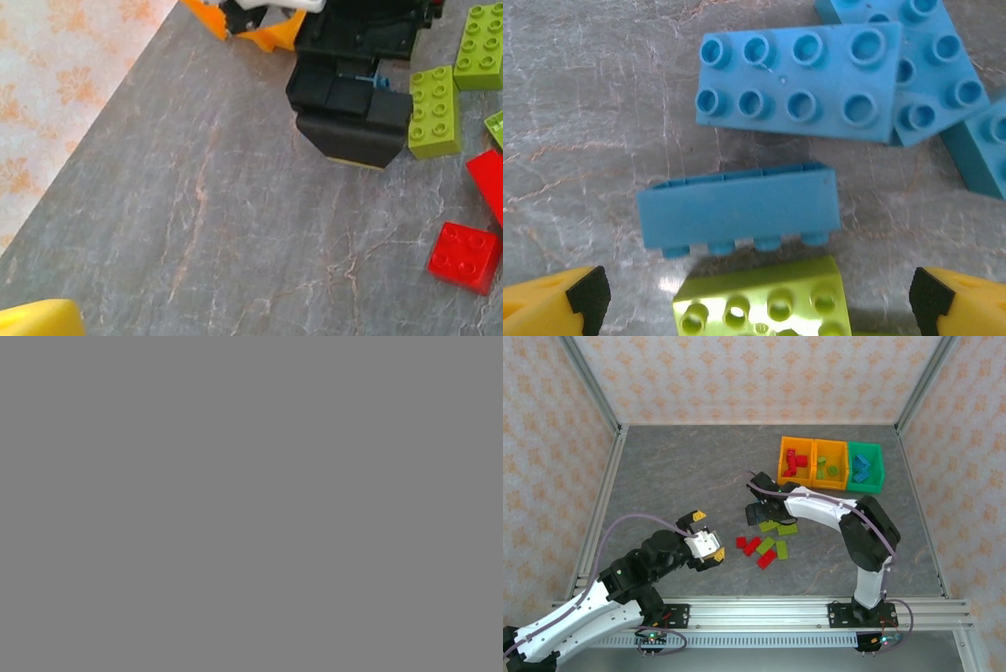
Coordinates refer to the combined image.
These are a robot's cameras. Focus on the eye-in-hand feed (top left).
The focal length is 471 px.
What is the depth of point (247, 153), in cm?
43.4
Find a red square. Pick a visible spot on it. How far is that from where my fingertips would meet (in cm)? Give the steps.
Where the fingertips would meet: pixel (314, 321), depth ≈ 9.4 cm
Red square: pixel (465, 255), depth ≈ 26.5 cm
Forward = object depth - fingertip depth = 26.5 - 9.4 = 17.1 cm
Right of the fingertips ≈ 8.7 cm
Down from the fingertips ≈ 2.6 cm
Total distance = √(forward² + right² + down²) = √(17.1² + 8.7² + 2.6²) = 19.4 cm
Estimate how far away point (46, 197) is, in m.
0.597
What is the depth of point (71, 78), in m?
0.623
